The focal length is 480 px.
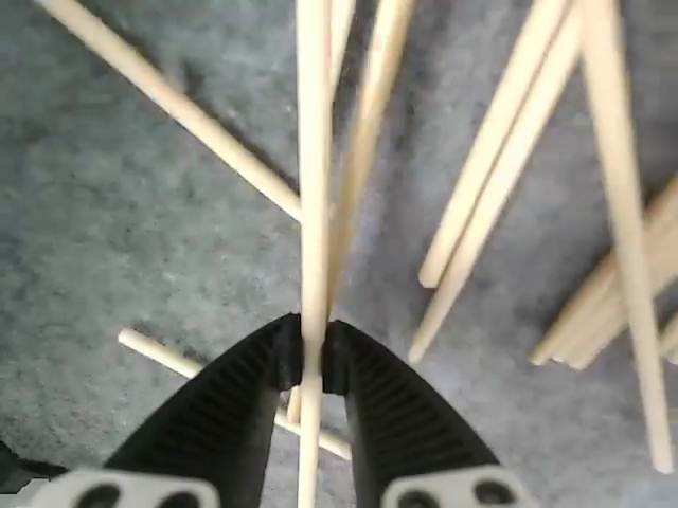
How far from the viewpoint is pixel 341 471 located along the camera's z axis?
201 millimetres

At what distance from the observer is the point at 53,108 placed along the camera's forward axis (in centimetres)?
11.6

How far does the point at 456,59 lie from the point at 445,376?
10.1cm

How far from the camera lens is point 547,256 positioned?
0.13m

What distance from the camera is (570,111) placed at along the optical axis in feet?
0.34

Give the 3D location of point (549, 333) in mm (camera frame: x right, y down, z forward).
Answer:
(58, 23, 139)

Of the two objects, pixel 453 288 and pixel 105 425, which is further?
pixel 105 425

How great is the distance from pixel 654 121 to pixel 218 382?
0.11 m

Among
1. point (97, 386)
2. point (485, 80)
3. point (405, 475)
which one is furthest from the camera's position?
point (97, 386)

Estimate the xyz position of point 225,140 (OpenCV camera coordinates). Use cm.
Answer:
(-2.9, -2.7, 11.2)

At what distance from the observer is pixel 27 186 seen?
0.13 meters

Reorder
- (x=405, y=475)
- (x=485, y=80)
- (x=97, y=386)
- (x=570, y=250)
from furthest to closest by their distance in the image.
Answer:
(x=97, y=386), (x=570, y=250), (x=485, y=80), (x=405, y=475)

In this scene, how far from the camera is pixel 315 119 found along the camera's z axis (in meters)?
0.09

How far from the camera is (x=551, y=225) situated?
4.74 inches

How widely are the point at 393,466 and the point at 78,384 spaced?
0.501ft

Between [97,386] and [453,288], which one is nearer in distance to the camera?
[453,288]

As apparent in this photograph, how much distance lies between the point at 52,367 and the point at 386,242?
0.461 ft

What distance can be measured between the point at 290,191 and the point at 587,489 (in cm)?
16.7

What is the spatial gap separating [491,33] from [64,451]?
0.24 m

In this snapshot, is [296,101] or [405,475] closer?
[405,475]

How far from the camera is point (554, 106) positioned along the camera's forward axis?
0.10m

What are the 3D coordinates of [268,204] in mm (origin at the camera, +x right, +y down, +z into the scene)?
(-21, -13, 126)

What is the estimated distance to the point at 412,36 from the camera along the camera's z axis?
3.84 inches
